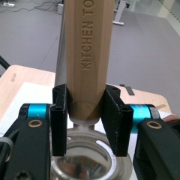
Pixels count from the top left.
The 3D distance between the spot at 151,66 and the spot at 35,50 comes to 1.40 metres.
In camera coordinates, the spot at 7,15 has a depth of 2.35 metres.
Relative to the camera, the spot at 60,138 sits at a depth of 0.08 metres.
